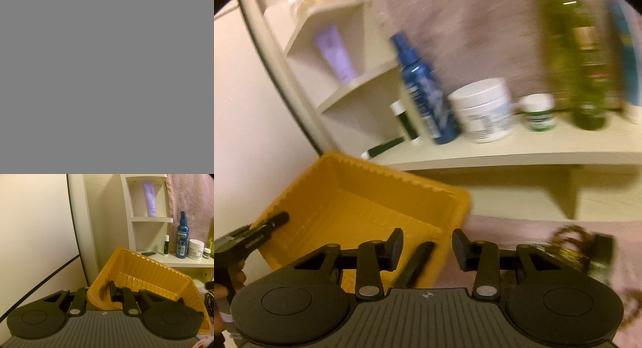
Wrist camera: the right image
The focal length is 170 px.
[request] Which would the camera see as farther away: the spot at pixel 448,130 or the spot at pixel 490,114?
[a] the spot at pixel 490,114
[b] the spot at pixel 448,130
[reply] b
[request] Compare the depth of the spot at pixel 543,76 and the spot at pixel 514,200. Which is farther?
[a] the spot at pixel 514,200
[b] the spot at pixel 543,76
[reply] a
[request] What's the depth of the spot at pixel 517,150 in this frame?
[a] 2.5 inches
[b] 5.5 inches
[c] 11.8 inches
[d] 1.2 inches
[reply] b
[request] What is the distance between the camera and the spot at pixel 474,123?
[a] 6.5 inches
[b] 13.6 inches
[c] 3.1 inches
[d] 28.5 inches
[reply] a
[request] what is distance of the spot at pixel 419,101 to the camera
[a] 7.3 inches
[b] 21.3 inches
[c] 12.5 inches
[reply] a
[request] Using depth, how far is the spot at pixel 543,76 from the spot at pixel 517,150?
[a] 5.8 inches
[b] 3.8 inches
[reply] b
[request] Judging from the image, how far is the spot at pixel 448,130 from the spot at pixel 474,123?
[a] 5.2 inches
[b] 1.5 inches
[c] 2.8 inches
[d] 9.5 inches
[reply] b
